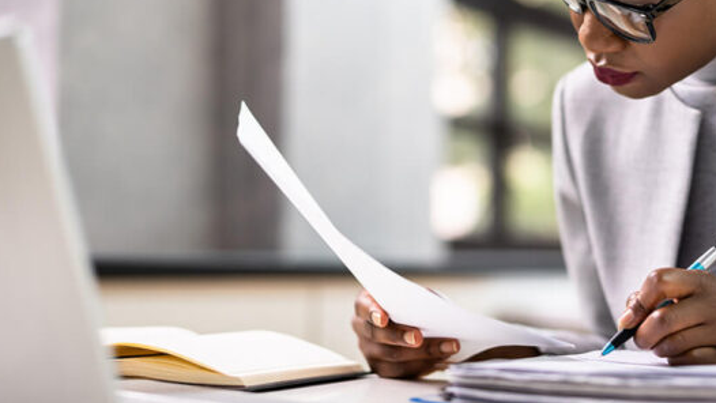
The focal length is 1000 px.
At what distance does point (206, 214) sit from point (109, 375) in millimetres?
2617

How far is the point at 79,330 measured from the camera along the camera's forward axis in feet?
1.83

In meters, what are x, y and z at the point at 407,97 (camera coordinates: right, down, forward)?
(0.18, -0.38, 3.65)

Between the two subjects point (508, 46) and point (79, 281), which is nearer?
point (79, 281)

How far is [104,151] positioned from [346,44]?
38.0 inches

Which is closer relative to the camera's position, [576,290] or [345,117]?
[576,290]

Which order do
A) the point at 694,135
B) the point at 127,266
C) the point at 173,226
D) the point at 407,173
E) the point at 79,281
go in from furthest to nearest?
the point at 407,173 > the point at 173,226 > the point at 127,266 > the point at 694,135 > the point at 79,281

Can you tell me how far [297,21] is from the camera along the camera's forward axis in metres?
3.20

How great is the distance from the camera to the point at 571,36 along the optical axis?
5105mm

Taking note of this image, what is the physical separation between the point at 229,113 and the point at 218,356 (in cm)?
216

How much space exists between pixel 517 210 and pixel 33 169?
4.35m

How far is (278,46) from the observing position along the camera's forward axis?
3.15 meters

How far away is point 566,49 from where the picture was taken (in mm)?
5074

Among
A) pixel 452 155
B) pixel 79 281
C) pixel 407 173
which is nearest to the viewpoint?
pixel 79 281

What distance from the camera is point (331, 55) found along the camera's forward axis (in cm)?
334

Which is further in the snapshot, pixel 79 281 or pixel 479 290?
pixel 479 290

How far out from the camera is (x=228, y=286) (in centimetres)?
249

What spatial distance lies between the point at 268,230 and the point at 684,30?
6.92ft

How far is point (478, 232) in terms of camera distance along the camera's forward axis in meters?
4.59

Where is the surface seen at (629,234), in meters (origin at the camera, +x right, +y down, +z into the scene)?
(0.38, 0.05, 1.41)

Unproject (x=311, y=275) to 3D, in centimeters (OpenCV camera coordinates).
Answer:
(-12, 20, 271)

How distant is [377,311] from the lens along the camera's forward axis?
1.08m

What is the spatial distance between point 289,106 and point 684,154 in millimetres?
1981
